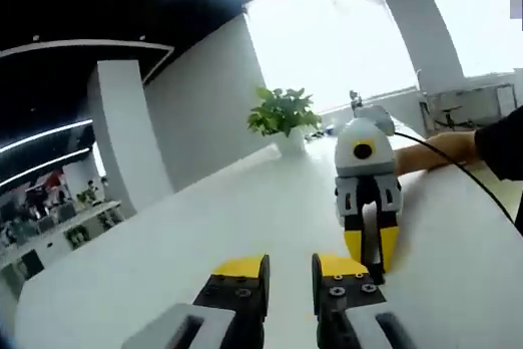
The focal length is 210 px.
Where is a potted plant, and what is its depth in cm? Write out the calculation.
Pixel: (284, 115)
Opposite edges: (270, 136), (297, 90)
Span in pixels = sqrt((297 - 270)^2 + (136 - 90)^2) = 53 px
Physical span: about 26.8 cm
Distance = focal length * physical span / span in pixels = 210 * 26.8 / 53 = 106.2 cm
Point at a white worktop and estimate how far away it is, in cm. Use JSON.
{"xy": [152, 255], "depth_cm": 35.6}
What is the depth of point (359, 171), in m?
0.258
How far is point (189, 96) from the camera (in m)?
2.987
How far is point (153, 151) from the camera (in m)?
2.546
